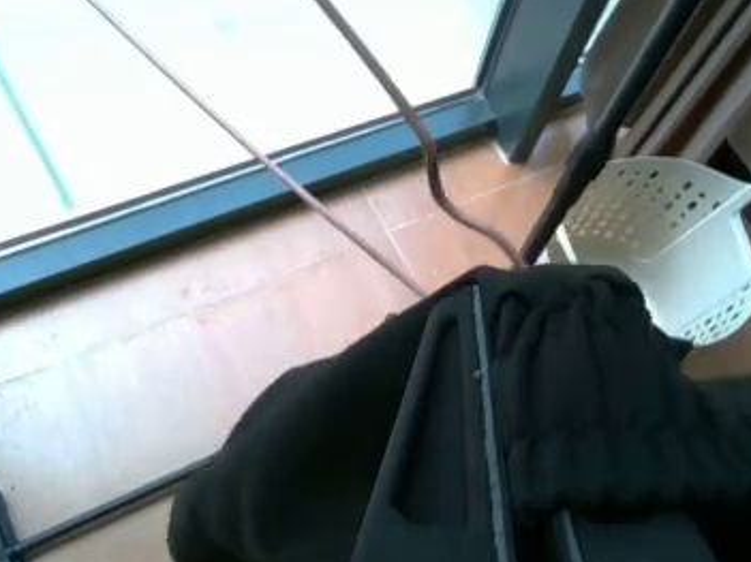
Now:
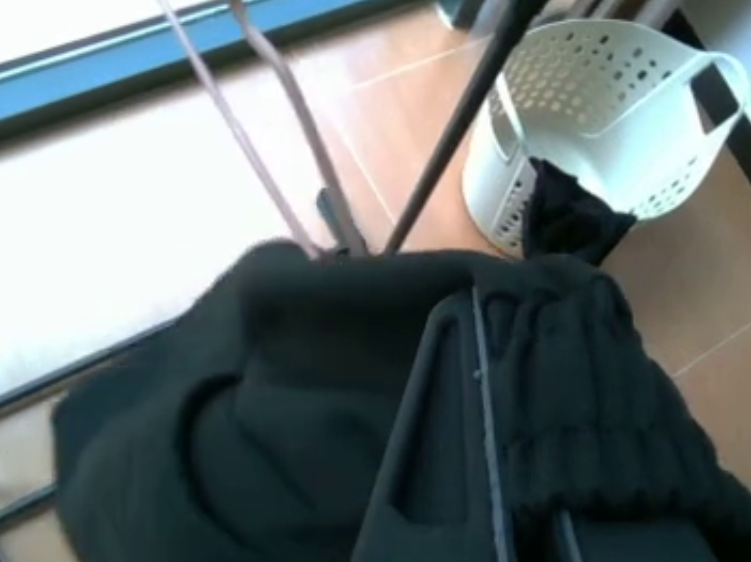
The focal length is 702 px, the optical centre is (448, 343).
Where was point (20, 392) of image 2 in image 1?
[101, 510]
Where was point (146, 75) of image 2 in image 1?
[230, 215]
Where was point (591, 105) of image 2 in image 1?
[644, 233]
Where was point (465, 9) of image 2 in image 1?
[521, 147]
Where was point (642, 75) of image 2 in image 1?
[693, 206]
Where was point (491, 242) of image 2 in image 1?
hidden
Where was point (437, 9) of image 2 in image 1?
[495, 148]
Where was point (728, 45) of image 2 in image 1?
out of view
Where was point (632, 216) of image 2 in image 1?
[688, 341]
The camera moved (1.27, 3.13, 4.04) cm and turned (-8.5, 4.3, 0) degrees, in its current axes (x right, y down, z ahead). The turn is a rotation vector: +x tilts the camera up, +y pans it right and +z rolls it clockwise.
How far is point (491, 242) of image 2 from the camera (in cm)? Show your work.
Same point in image 1: hidden, so can't triangulate
Estimated depth ≈ 138.2 cm
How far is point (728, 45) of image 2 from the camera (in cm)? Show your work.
Same point in image 1: out of view, so can't triangulate
Estimated depth ≈ 153.3 cm
